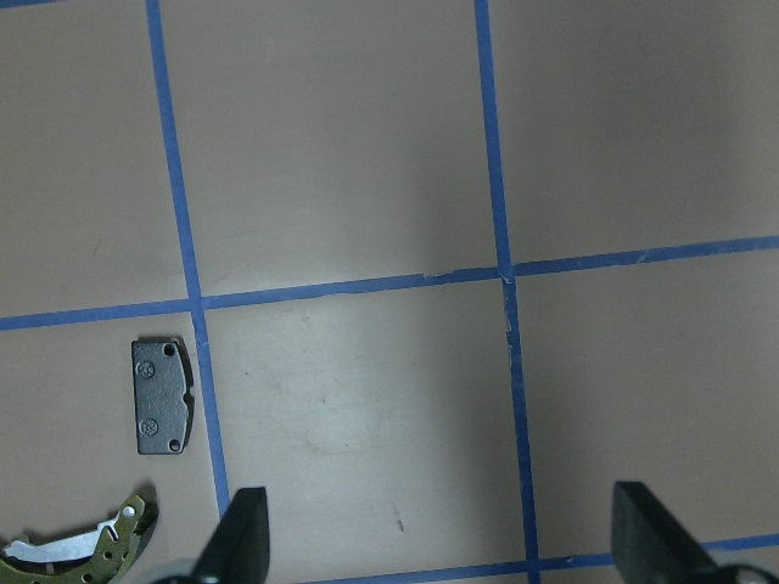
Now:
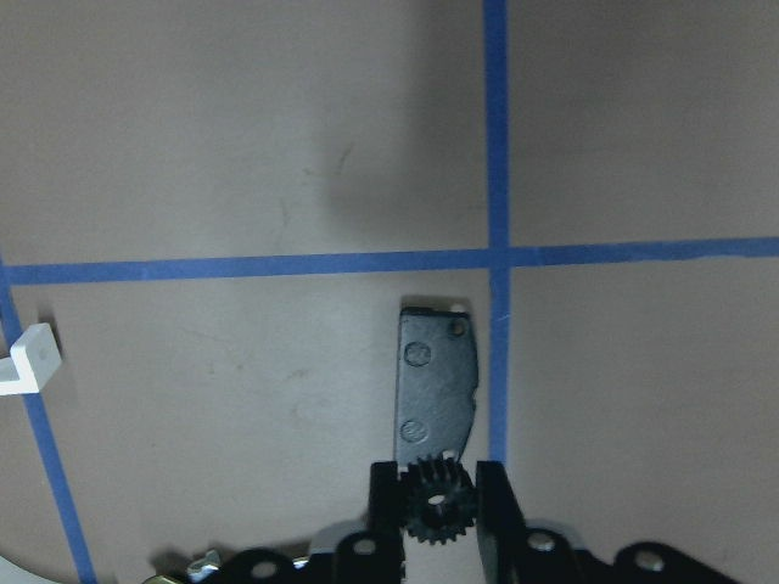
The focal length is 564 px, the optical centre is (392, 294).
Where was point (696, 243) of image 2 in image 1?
[319, 287]
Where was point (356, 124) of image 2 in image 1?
[100, 229]
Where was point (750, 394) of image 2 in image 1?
[385, 391]
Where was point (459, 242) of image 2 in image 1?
[169, 296]
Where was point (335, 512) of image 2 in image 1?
[109, 498]
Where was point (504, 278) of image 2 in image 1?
[201, 317]
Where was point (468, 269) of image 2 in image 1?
[177, 313]
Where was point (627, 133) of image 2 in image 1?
[259, 223]
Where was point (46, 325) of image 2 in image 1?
out of view
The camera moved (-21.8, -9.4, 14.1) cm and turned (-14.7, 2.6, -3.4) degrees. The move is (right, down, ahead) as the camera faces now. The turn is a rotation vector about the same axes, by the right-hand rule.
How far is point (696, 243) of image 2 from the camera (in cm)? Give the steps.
Match in image 1: (319, 287)
Lens distortion: small
With the camera's turn undone = (319, 287) rotated by (14.7, -2.6, 3.4) degrees = (294, 133)
Disparity in x = 294 − 696 = -402 px
Pixels from centre = 294 − 392 = -98 px
Depth = (focal length × move right − pixels from centre × move ahead) ÷ disparity = (564 × (-21.8) − (-98) × 14.1) ÷ (-402) = (-12295.2 − (-1381.8)) ÷ (-402) = -10913.4 ÷ (-402) = 27.1 cm
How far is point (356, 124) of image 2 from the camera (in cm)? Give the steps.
Match in image 1: (100, 229)
Lens distortion: small
With the camera's turn undone = (100, 229) rotated by (14.7, -2.6, 3.4) degrees = (54, 50)
Disparity in x = 54 − 356 = -302 px
Pixels from centre = 54 − 392 = -338 px
Depth = (focal length × move right − pixels from centre × move ahead) ÷ disparity = (564 × (-21.8) − (-338) × 14.1) ÷ (-302) = (-12295.2 − (-4765.8)) ÷ (-302) = -7529.4 ÷ (-302) = 24.9 cm
